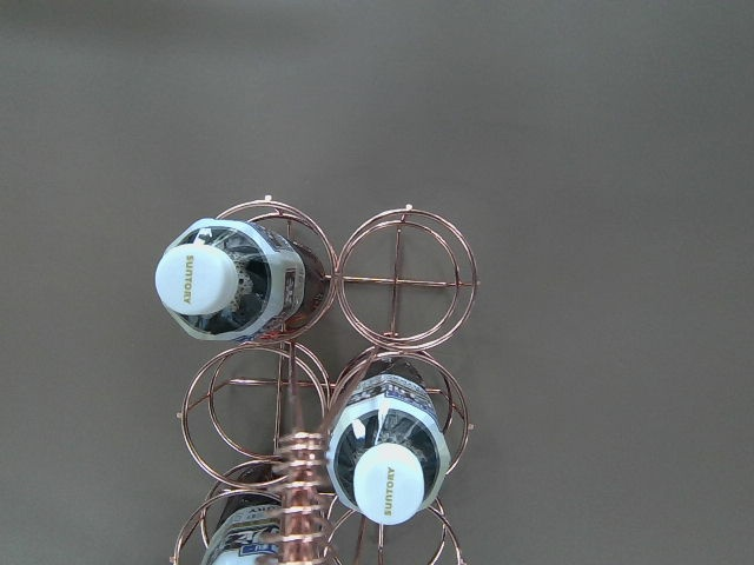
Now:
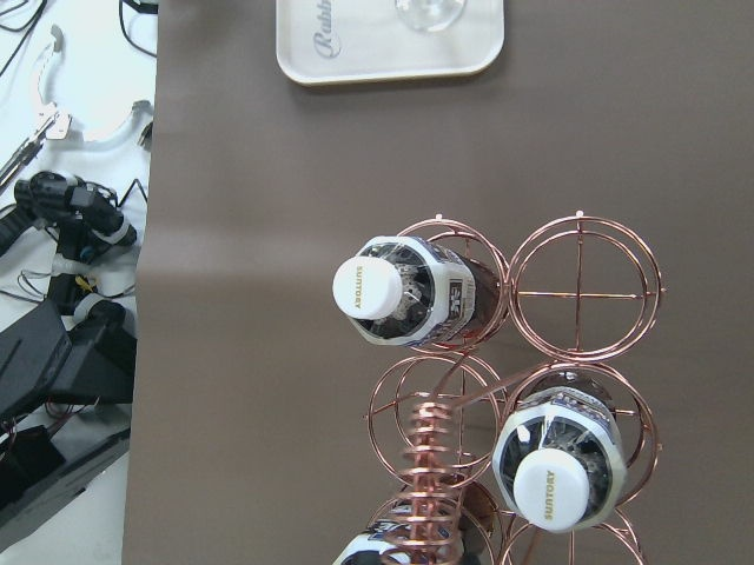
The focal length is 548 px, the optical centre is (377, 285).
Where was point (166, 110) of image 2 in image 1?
out of view
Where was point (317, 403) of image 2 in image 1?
hidden
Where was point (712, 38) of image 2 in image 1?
out of view
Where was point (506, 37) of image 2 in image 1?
out of view
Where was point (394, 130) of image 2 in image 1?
out of view
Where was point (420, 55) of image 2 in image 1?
out of view
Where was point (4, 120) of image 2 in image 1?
out of view
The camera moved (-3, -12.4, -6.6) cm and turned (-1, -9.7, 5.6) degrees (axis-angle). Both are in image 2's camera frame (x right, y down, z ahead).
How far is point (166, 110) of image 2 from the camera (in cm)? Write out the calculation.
Same point in image 1: out of view, so can't triangulate
Estimated depth ~ 54.4 cm
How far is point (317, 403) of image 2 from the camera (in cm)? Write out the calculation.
Same point in image 1: hidden, so can't triangulate
Estimated depth ~ 53.1 cm
